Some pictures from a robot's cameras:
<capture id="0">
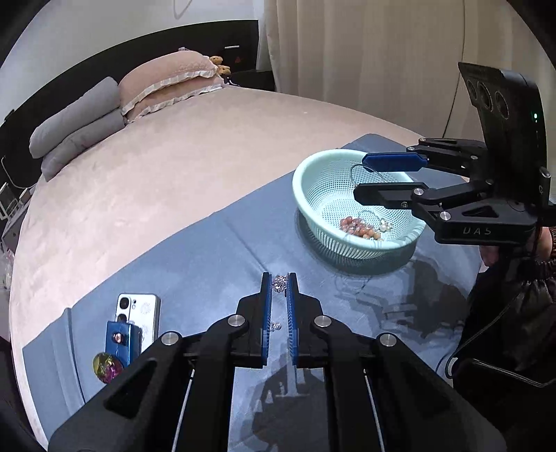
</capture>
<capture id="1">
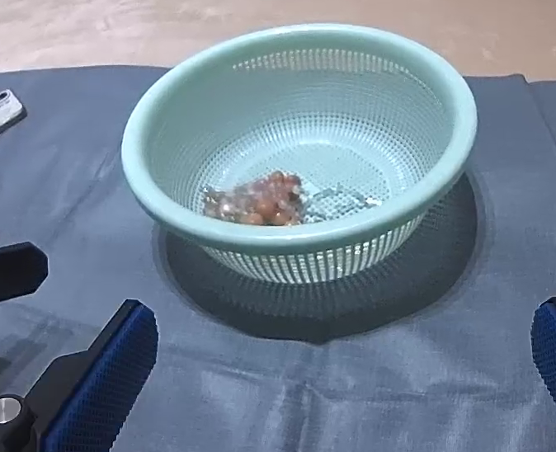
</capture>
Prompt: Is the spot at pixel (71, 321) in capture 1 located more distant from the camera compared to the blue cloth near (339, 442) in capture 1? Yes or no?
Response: Yes.

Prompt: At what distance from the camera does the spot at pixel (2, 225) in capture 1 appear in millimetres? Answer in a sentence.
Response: Measured from the camera, the spot at pixel (2, 225) in capture 1 is 357 millimetres away.

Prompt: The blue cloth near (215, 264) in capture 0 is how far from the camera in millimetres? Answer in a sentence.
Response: The range from the camera to the blue cloth near (215, 264) in capture 0 is 291 millimetres.

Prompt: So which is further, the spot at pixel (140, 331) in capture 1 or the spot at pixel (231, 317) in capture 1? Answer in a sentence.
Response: In terms of distance to the camera, between the spot at pixel (140, 331) in capture 1 and the spot at pixel (231, 317) in capture 1 the larger belongs to the spot at pixel (231, 317) in capture 1.

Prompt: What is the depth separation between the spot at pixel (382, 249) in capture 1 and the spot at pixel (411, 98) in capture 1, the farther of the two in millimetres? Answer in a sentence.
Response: Depth-wise, the spot at pixel (411, 98) in capture 1 exceeds the spot at pixel (382, 249) in capture 1 by 42 millimetres.

